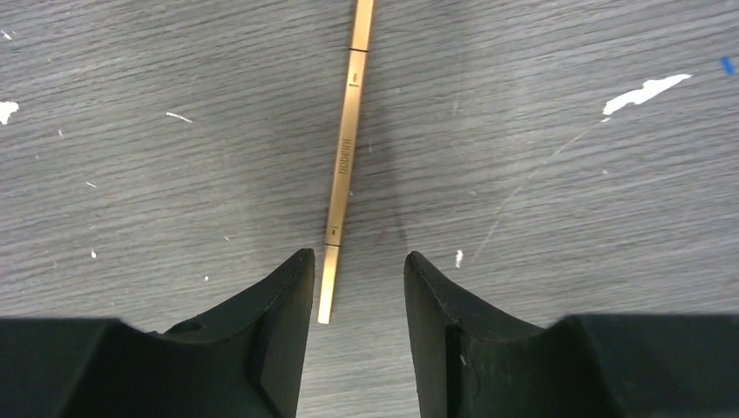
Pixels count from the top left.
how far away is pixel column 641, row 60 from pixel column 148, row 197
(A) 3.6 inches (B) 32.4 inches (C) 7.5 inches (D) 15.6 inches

C

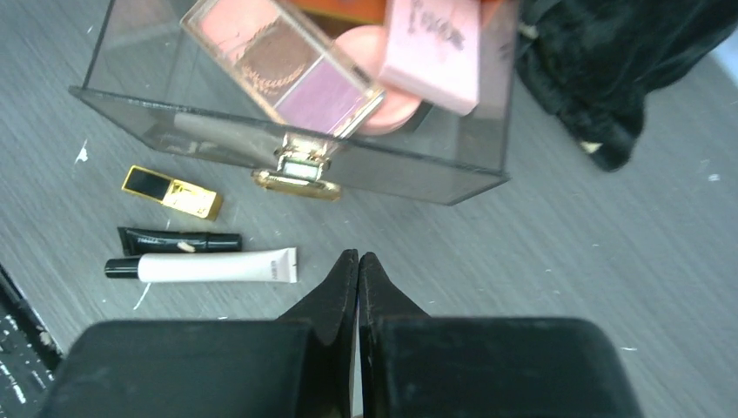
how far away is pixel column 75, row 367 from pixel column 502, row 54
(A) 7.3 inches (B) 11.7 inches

A

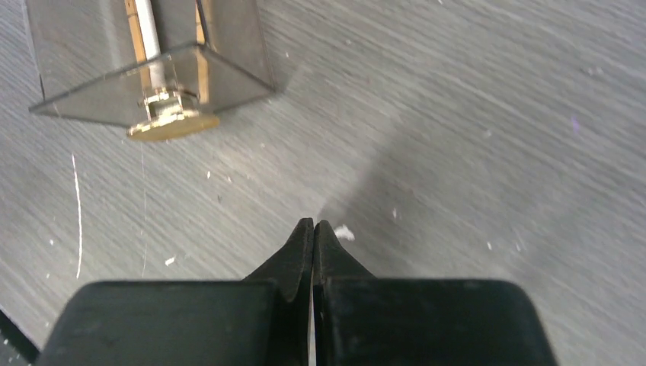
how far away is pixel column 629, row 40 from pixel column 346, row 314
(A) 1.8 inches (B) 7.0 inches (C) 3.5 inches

B

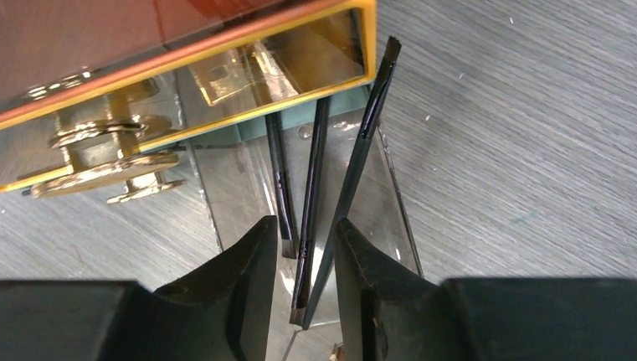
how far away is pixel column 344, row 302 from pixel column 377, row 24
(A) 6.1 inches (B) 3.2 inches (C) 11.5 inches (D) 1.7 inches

A

